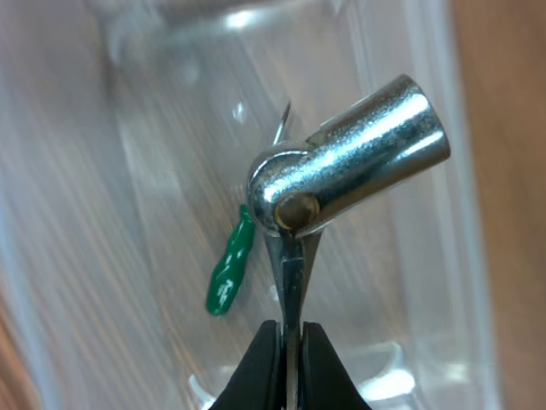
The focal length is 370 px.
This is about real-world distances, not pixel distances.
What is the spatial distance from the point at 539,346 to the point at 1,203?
36.9 cm

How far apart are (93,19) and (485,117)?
249 millimetres

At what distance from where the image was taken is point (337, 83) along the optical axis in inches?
8.78

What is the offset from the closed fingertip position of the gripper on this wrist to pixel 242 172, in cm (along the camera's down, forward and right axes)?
(-5.5, 14.1, -2.4)

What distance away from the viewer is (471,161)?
0.222 metres

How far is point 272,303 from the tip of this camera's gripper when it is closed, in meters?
0.153

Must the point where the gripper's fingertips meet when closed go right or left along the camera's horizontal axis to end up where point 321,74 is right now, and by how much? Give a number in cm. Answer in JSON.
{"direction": "right", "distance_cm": 2.5}

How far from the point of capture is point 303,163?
86mm

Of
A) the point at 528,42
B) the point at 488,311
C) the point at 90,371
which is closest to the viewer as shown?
the point at 528,42

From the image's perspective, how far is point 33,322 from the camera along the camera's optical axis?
263mm

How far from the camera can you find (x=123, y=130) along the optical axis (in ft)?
0.785

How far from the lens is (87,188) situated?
246 mm

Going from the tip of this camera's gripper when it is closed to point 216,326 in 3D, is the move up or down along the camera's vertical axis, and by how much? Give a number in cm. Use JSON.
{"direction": "down", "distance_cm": 4.7}

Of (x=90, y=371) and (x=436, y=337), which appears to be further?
(x=90, y=371)

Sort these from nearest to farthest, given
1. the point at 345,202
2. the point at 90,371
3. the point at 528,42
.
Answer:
the point at 345,202
the point at 528,42
the point at 90,371

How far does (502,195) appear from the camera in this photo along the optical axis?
0.223 m

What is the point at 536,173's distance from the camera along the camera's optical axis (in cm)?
21.9

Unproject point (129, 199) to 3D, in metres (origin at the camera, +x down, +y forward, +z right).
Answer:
(-0.003, 0.245, -0.093)

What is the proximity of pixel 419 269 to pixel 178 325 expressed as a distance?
0.538 feet

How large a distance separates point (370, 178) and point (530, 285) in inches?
8.31

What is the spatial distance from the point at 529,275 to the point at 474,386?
83 millimetres

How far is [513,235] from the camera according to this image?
0.738ft

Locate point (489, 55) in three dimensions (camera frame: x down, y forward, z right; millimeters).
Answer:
(-90, 213, 130)

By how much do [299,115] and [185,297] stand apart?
0.141 metres

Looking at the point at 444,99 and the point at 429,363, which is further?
the point at 429,363

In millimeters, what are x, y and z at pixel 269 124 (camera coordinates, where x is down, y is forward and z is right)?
(-50, 230, -2)

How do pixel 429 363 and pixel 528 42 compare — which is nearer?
pixel 528 42
